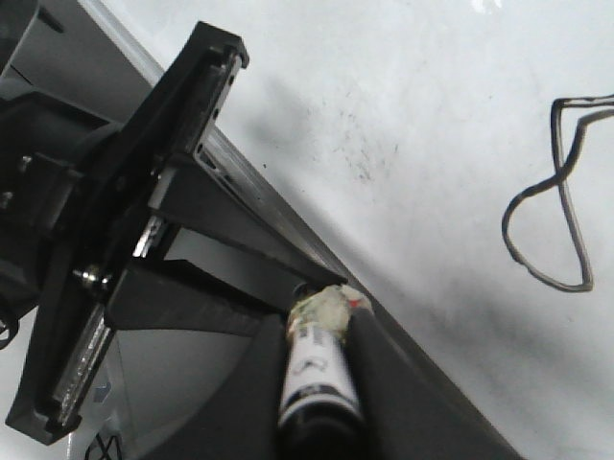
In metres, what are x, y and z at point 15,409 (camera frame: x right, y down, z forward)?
(-0.104, 0.067, 0.166)

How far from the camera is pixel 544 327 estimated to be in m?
0.194

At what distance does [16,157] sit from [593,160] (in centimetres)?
19.7

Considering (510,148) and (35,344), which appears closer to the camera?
(35,344)

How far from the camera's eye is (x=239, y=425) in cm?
6.7

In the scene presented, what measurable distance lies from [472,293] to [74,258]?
0.535 feet

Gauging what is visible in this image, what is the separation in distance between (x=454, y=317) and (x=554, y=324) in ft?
0.146

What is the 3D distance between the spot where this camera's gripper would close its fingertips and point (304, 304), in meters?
0.011

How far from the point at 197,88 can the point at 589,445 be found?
0.688 ft

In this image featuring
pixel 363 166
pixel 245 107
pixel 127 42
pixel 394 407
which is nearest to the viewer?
pixel 394 407

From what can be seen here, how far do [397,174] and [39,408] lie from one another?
6.92 inches

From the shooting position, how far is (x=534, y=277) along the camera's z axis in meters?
0.192

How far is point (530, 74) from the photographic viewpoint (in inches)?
7.00

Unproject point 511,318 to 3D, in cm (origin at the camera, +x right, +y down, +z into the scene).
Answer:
(8.6, 4.2, 20.3)

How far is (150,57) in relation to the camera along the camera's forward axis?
383 mm

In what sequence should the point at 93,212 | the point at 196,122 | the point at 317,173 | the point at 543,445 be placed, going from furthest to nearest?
the point at 317,173, the point at 543,445, the point at 196,122, the point at 93,212

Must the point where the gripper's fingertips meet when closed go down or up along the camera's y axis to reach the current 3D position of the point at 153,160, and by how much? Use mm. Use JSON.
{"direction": "up", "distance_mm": 53}

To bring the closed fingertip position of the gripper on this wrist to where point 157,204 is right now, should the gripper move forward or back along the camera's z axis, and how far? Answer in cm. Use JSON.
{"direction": "forward", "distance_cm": 3.8}

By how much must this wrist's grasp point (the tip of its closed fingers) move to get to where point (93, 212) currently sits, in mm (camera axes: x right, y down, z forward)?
(-71, -34, 37)

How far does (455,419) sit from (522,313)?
0.149m

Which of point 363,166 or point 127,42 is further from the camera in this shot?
point 127,42

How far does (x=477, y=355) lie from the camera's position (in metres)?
0.219

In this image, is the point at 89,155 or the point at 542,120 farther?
the point at 542,120

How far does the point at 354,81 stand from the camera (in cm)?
23.7

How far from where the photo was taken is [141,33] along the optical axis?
1.272 feet

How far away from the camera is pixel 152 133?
16.6 cm

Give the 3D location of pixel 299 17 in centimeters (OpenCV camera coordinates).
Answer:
(-0.6, -11.0, 25.6)
